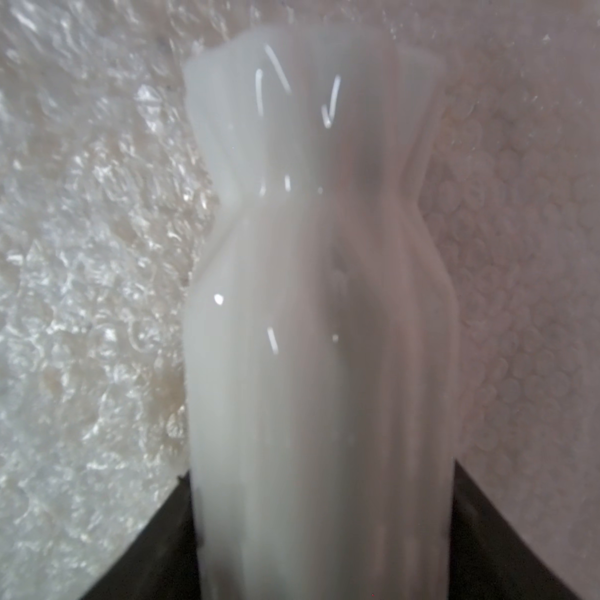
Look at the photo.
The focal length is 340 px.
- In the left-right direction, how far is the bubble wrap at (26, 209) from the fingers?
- 75 mm left.
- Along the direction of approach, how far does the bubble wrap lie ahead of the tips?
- 21 mm.
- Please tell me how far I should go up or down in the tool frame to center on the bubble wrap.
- 68 mm up.
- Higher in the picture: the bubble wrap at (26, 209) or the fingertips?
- The bubble wrap at (26, 209).
